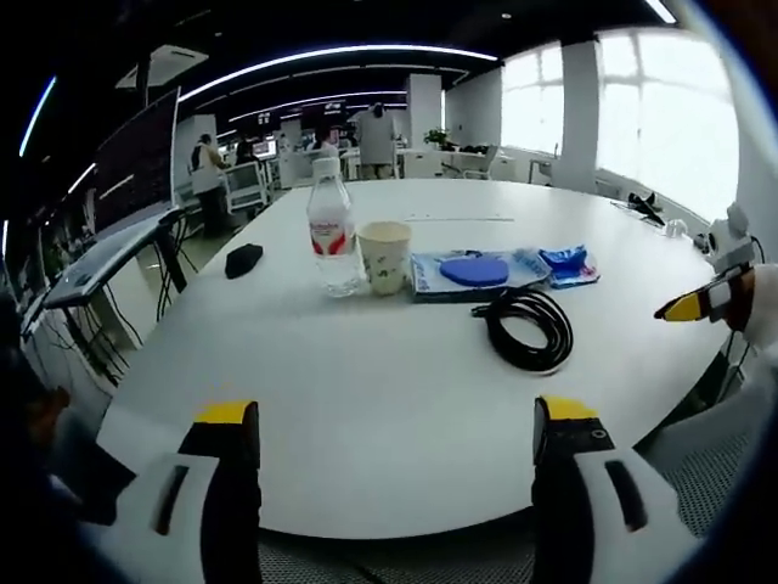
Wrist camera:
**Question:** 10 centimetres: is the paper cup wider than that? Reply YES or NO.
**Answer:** NO.

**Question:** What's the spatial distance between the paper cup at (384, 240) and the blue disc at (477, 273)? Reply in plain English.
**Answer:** The 3D distance between the paper cup at (384, 240) and the blue disc at (477, 273) comes to 14.2 centimetres.

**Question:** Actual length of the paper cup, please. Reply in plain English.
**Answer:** Tip to tip, the paper cup measures about 9.6 centimetres.

